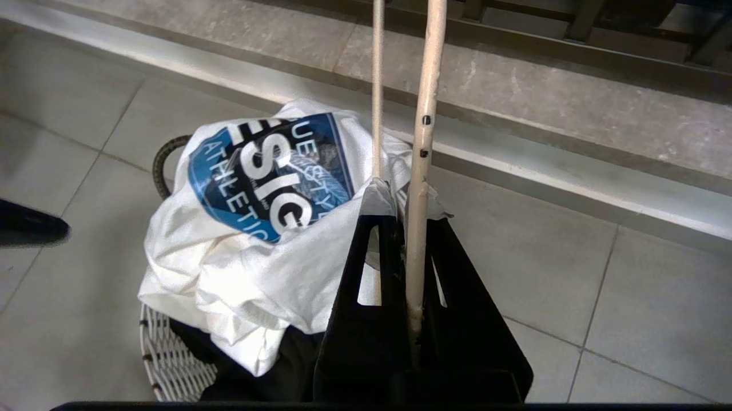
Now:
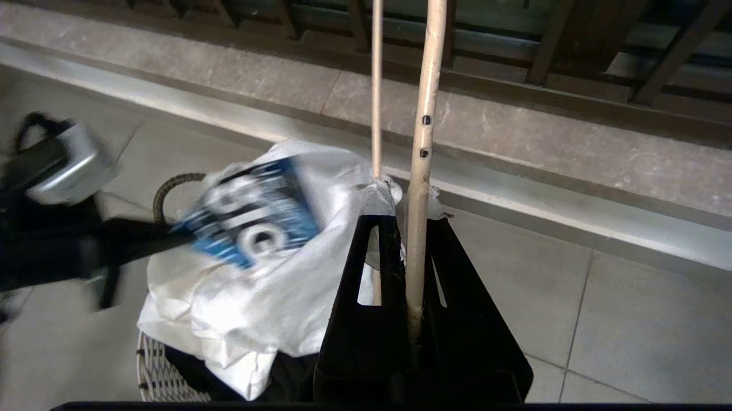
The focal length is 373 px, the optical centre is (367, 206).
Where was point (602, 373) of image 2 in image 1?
[620, 352]
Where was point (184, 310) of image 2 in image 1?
[189, 282]
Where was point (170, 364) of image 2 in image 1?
[175, 335]
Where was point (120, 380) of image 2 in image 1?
[127, 345]
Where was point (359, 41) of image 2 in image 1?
out of view
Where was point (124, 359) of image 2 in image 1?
[129, 324]
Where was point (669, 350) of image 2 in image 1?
[693, 332]
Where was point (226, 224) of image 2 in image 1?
moved
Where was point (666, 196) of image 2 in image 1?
[717, 169]
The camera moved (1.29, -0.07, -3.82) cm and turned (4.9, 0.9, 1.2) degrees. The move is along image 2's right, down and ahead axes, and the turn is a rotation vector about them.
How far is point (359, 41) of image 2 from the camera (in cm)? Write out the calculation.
Match in image 1: out of view, so can't triangulate
Depth by eye: about 56.4 cm
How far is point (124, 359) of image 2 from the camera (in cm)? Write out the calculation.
Match in image 1: (129, 324)
Lens distortion: small
With the camera's turn undone = (129, 324) rotated by (-4.9, -0.9, -1.2) degrees = (116, 367)
Parallax in x = 116 - 124 = -8 px, too small to triangulate
Depth by eye: about 82.8 cm
